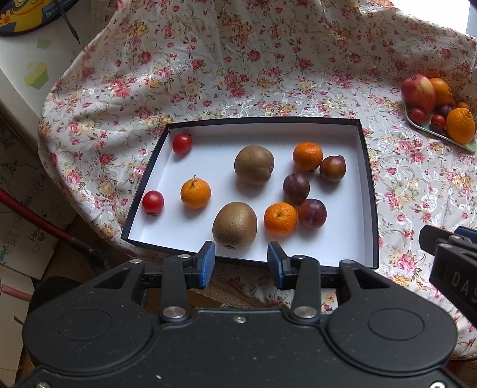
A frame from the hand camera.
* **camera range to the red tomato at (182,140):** 13.9 inches.
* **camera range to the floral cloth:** 13.9 inches.
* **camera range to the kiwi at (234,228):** 9.6 inches.
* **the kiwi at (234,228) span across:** 2.0 inches.
